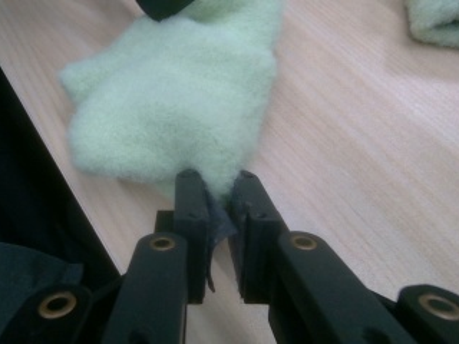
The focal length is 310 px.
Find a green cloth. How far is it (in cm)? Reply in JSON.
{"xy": [168, 93], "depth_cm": 9.2}
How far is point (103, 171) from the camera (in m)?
0.09
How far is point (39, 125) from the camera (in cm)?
14.2
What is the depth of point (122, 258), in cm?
11.5
